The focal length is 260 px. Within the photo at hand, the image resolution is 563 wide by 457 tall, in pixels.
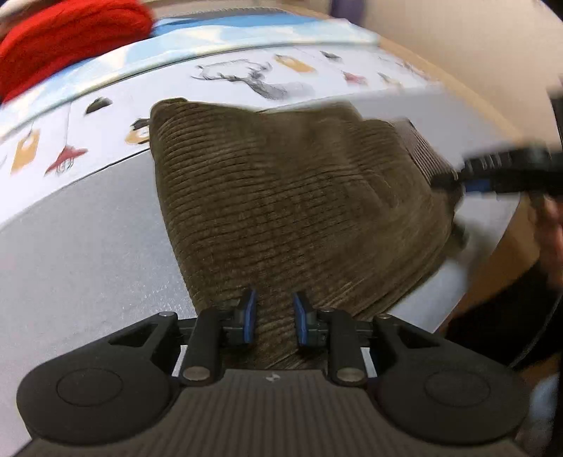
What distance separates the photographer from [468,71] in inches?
31.56

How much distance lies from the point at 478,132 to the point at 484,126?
8.8 centimetres

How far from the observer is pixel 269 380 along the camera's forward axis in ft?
0.20

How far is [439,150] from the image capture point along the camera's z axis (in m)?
0.37

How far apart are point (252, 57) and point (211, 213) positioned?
0.54 metres

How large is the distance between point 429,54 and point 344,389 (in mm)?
1490

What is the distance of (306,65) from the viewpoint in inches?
19.82

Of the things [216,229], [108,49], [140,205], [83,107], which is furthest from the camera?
[108,49]

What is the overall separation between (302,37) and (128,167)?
2.398ft

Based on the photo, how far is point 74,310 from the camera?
171mm

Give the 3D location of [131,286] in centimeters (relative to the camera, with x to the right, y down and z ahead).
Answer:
(-12.2, 4.3, 19.2)

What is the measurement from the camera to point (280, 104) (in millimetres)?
380

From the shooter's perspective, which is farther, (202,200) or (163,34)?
(163,34)

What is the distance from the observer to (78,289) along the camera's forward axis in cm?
18.2

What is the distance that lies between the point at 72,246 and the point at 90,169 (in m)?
0.12

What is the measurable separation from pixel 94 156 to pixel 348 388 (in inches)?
14.85

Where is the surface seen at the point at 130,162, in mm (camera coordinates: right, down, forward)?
(-177, -88, 272)

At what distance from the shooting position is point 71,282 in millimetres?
185

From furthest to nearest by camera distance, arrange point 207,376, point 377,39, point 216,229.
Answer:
point 377,39 → point 216,229 → point 207,376

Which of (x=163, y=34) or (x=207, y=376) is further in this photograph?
(x=163, y=34)

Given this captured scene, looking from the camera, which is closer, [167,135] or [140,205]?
[167,135]

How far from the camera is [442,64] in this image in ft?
2.94

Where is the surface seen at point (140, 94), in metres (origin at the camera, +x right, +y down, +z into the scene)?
(-0.249, -0.256, 0.379)
